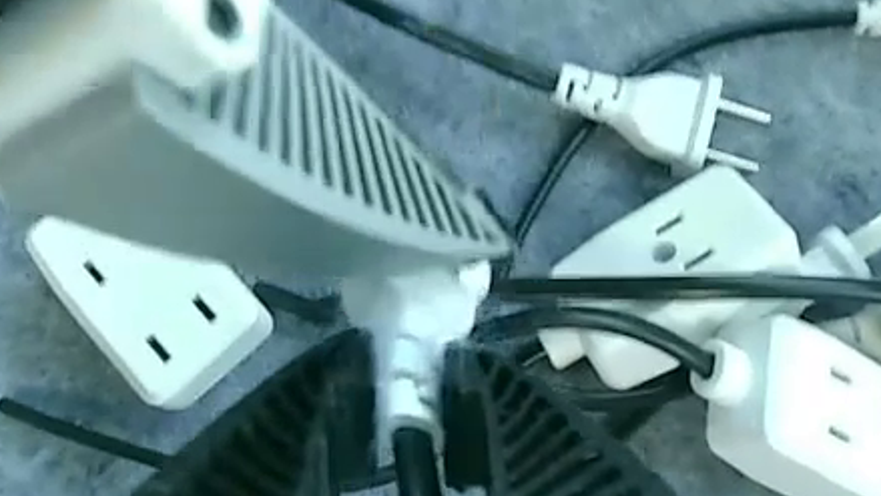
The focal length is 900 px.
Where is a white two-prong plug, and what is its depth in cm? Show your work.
Location: (663, 113)
Edges: (657, 159), (663, 73)
Size in the image = √((663 − 657)² + (159 − 73)²) = 86 px
Physical size ≈ 2.0 cm
Depth = focal length × physical size ÷ size in the image = 900 × 2.0 ÷ 86 = 20.9 cm
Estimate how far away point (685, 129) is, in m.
0.213
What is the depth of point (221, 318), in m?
0.184
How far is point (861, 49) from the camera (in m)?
0.236
